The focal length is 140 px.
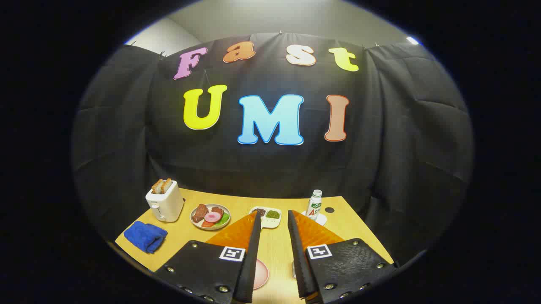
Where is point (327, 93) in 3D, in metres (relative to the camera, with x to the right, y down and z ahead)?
(0.303, -0.399, 0.656)

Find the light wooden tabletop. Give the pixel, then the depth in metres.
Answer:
[367, 236], 0.383 metres

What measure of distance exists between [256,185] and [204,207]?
0.335 m

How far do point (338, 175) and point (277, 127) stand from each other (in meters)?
0.493

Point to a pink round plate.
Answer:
(262,274)

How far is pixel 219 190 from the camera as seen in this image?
77.6 cm

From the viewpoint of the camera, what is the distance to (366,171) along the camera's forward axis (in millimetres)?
731

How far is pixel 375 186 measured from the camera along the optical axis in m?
0.692

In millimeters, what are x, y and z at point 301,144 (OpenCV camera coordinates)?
(147, -60, 723)

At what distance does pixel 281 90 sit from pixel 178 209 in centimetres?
87.8

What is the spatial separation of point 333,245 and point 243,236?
2.74 inches

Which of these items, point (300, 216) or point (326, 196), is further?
point (326, 196)

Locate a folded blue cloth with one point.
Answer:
[145, 236]

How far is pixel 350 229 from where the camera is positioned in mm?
466

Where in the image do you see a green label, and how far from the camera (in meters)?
(314, 205), 0.516 meters

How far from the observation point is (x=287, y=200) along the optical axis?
0.755 metres

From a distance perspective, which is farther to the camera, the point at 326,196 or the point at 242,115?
the point at 326,196

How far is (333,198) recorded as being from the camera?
0.756m

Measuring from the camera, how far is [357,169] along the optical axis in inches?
29.18

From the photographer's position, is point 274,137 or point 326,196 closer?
point 274,137

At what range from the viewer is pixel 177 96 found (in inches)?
24.76
